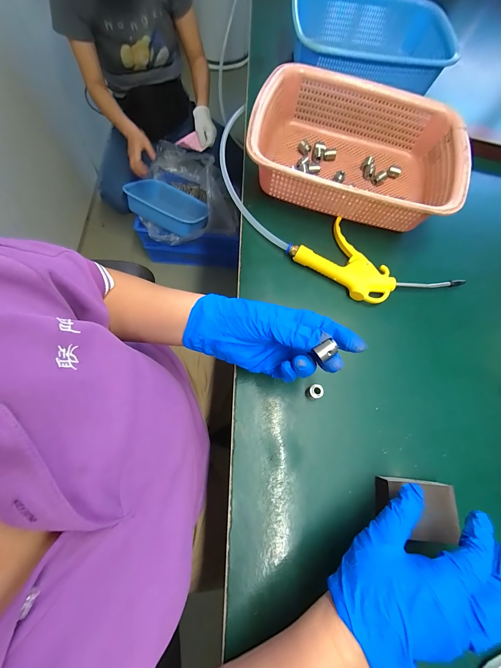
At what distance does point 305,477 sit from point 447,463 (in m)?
0.163

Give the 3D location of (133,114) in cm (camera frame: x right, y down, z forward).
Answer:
(-47.2, -88.5, 110.1)

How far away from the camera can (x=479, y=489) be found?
0.990 feet

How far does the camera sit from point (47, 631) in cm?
14.9

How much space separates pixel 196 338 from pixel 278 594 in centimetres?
25.1

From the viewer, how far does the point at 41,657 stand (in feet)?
0.475

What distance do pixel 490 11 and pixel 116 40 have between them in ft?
3.767

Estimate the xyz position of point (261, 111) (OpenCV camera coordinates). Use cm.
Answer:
(1.5, -29.7, 36.4)

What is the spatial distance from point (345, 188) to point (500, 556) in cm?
38.9

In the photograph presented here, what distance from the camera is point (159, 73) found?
952 mm

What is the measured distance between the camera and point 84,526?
15.9 cm

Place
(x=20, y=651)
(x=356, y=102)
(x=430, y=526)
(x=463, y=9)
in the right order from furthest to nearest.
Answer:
(x=463, y=9)
(x=356, y=102)
(x=430, y=526)
(x=20, y=651)

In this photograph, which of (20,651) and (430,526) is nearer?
(20,651)

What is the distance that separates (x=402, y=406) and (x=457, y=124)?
0.406m

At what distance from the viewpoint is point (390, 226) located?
39.4 cm

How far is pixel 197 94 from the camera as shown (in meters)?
0.981

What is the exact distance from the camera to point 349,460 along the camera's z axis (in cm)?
30.1

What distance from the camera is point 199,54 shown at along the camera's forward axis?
3.005 ft

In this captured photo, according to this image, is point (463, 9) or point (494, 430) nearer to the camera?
point (494, 430)

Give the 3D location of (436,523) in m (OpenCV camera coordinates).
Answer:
(0.177, 0.180, 0.259)

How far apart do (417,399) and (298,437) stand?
15.8 centimetres

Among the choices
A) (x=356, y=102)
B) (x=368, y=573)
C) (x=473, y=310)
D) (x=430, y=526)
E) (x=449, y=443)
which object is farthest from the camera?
(x=356, y=102)

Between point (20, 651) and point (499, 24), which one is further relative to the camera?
point (499, 24)
